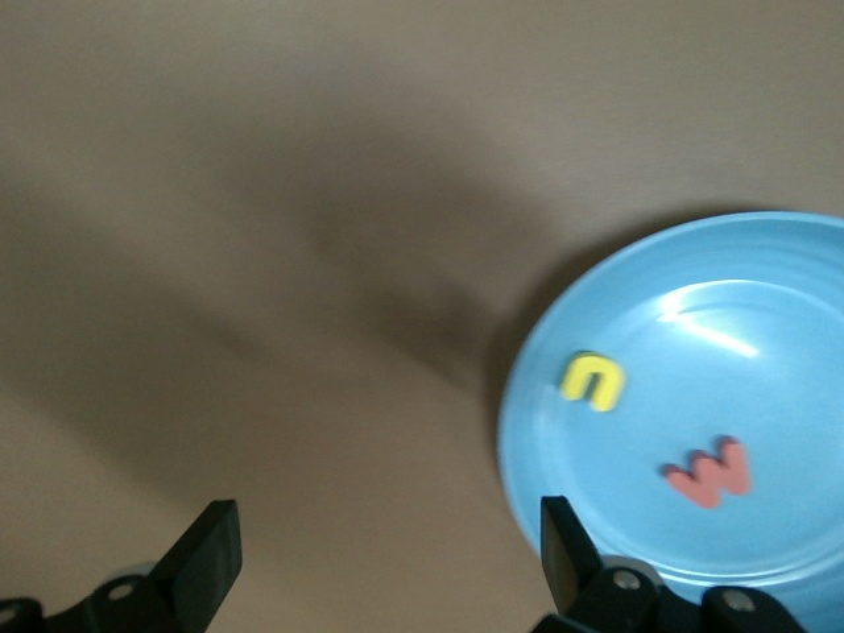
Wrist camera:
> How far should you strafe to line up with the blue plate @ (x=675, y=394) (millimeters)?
125 mm to the right, more or less.
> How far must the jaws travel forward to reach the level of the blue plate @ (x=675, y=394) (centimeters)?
6.7 cm from the fingertips.
